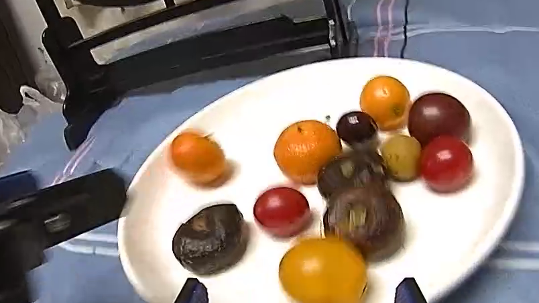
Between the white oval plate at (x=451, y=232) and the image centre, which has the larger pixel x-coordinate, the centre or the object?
the object

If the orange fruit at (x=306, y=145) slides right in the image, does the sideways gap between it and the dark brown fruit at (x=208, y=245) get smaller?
no

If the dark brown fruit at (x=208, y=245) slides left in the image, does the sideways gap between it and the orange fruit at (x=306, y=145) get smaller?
no

